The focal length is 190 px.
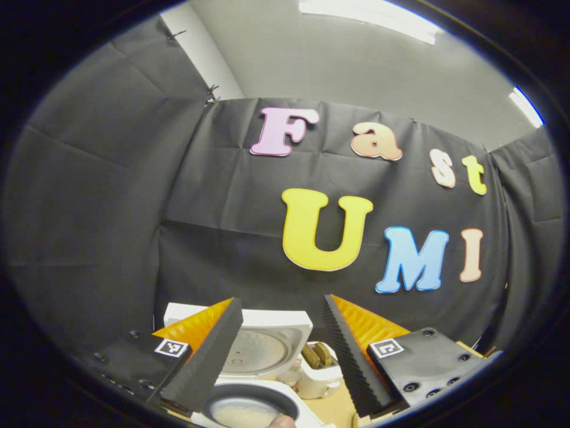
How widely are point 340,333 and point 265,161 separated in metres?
0.836

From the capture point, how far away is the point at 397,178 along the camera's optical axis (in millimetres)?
744

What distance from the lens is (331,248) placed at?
2.342 ft

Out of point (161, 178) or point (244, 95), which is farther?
point (244, 95)

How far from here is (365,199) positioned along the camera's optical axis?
28.78 inches

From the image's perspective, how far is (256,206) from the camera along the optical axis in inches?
30.37

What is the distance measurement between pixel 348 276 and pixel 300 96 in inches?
111.15

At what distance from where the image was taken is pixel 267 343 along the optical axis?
27.6 cm

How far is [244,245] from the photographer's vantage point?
724 millimetres

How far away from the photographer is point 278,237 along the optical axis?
72.6 cm

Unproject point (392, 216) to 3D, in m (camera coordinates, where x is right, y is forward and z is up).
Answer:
(0.450, 0.707, -0.007)

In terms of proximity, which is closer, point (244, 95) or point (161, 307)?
point (161, 307)

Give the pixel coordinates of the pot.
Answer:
(246,410)

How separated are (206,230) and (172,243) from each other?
0.184 meters

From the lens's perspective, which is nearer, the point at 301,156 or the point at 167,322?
the point at 167,322

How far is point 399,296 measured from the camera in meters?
0.623

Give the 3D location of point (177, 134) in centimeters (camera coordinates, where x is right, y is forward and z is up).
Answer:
(-54.6, 77.9, 46.4)

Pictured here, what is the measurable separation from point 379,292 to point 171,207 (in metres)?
1.013
